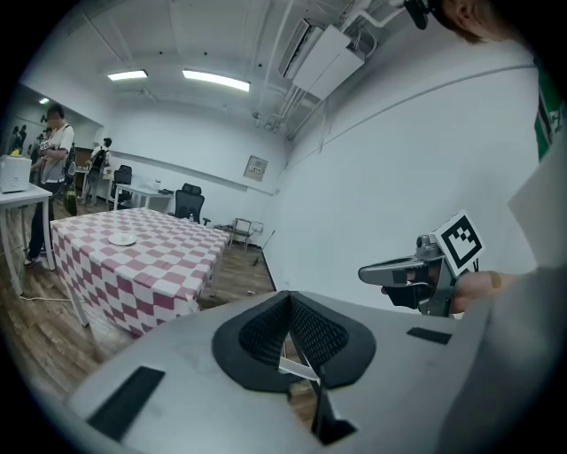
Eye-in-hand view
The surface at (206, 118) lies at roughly 2.4 meters from the camera.
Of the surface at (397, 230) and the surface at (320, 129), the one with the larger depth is the surface at (320, 129).
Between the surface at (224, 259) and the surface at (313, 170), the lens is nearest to the surface at (313, 170).
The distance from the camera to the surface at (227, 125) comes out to 2.6 meters.
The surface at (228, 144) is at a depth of 2.7 meters.
